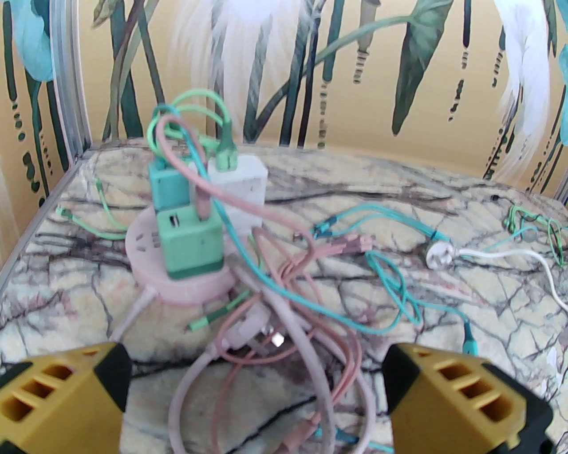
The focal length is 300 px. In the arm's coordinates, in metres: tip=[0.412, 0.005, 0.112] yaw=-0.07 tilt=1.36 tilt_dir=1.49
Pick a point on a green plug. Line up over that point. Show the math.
Green plug: pixel (190, 241)
Spot straight below the gripper: (240, 415)
Offset right in the image ≈ -0.031 m
Offset up in the image ≈ 0.090 m
Image right, in the arm's axes = (cos(yaw), sin(yaw)) = (cos(-0.07), sin(-0.07)) = (0.998, -0.070)
Image up, in the arm's axes = (-sin(yaw), cos(yaw)) = (0.070, 0.998)
Move = offset right × image right + offset up × image up = -0.031 × (0.998, -0.070) + 0.090 × (0.070, 0.998) = (-0.025, 0.092) m
Target = tip + move = (0.412, 0.005) + (-0.025, 0.092) = (0.387, 0.097) m
Distance to move = √((-0.025)² + 0.092²) = 0.095 m
Lined up before moving (within 0.02 m)? 0.095 ≥ 0.02, so no
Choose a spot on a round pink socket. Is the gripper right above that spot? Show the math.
Round pink socket: pixel (186, 290)
Spot straight below the gripper: (240, 415)
Offset right in the image ≈ -0.037 m
Offset up in the image ≈ 0.085 m
Image right, in the arm's axes = (cos(yaw), sin(yaw)) = (cos(-0.07), sin(-0.07)) = (0.998, -0.070)
Image up, in the arm's axes = (-sin(yaw), cos(yaw)) = (0.070, 0.998)
Move = offset right × image right + offset up × image up = -0.037 × (0.998, -0.070) + 0.085 × (0.070, 0.998) = (-0.031, 0.087) m
Target = tip + move = (0.412, 0.005) + (-0.031, 0.087) = (0.381, 0.092) m
Distance to move = √((-0.031)² + 0.087²) = 0.092 m
Lined up (within 0.02 m)? 0.092 ≥ 0.02, so no
